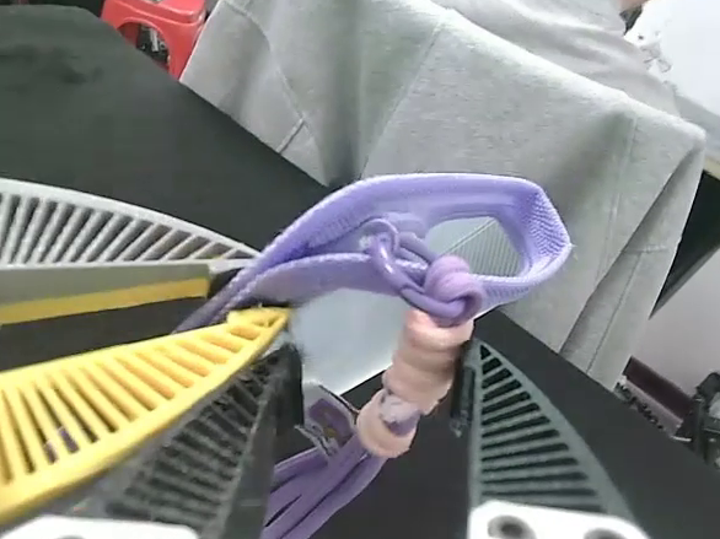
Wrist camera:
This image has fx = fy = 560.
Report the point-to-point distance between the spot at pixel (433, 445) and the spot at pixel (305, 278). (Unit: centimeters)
Approx. 25.3 cm
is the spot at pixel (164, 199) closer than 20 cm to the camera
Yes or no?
No
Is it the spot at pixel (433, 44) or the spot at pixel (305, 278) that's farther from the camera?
The spot at pixel (433, 44)
